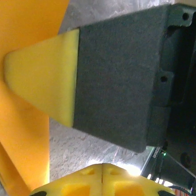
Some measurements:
(1) What depth would a depth sensor at the camera report for the paper at (x=16, y=129)? (Unit: cm) Number only.
Solution: 9.1
(2) on the wrist cam picture how far up or down is the paper at (x=16, y=129) from where the fingers aim
(Unit: cm)
Solution: 2.2 up
(3) Measure the sideways offset of the paper at (x=16, y=129) from the jaws. (Unit: cm)
Solution: 4.4 to the left
